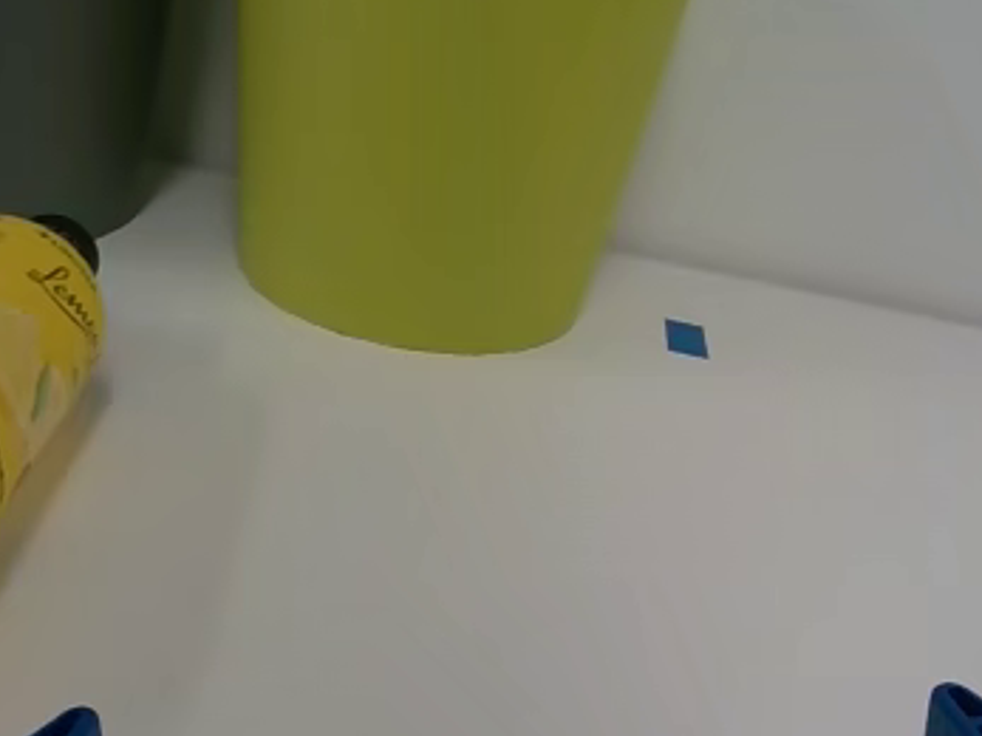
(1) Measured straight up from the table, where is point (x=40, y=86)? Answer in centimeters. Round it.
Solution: approximately 7 cm
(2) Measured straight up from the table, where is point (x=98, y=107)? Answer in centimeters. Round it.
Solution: approximately 6 cm
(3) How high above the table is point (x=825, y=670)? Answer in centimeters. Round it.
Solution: approximately 0 cm
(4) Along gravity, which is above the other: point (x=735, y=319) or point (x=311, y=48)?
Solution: point (x=311, y=48)
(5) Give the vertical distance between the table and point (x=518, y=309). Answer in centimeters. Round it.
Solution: approximately 2 cm
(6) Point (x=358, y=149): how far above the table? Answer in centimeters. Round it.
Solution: approximately 8 cm
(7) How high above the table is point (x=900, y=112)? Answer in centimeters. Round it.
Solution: approximately 10 cm
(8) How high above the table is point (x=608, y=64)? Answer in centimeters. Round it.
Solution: approximately 12 cm
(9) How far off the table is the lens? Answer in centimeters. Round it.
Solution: approximately 19 cm
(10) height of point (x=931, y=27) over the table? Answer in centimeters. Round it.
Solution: approximately 15 cm
